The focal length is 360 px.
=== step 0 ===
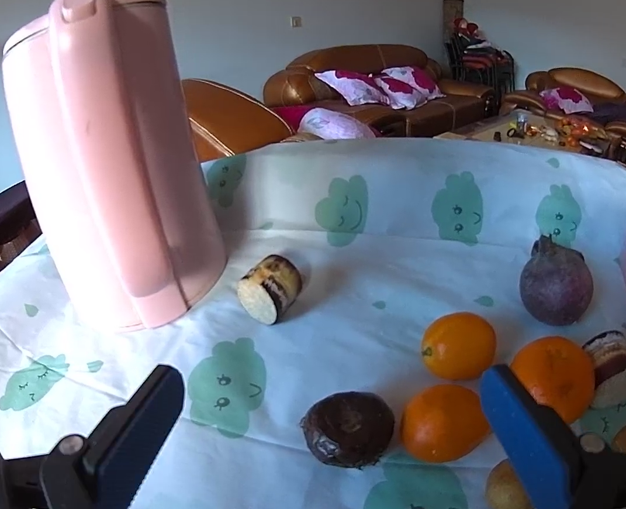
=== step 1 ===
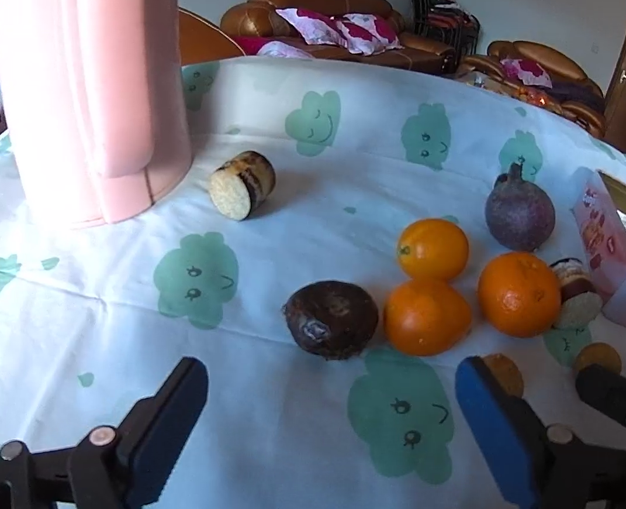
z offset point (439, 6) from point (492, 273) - 292.2 cm.
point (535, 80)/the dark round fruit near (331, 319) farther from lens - Point (535, 80).
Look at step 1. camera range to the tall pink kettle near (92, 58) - 10.3 cm.
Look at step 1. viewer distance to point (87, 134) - 15.6 cm.
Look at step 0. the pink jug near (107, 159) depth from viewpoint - 12.5 cm.
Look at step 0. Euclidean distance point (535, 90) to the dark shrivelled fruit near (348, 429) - 407.9 cm.
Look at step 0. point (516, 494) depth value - 9.7 cm.
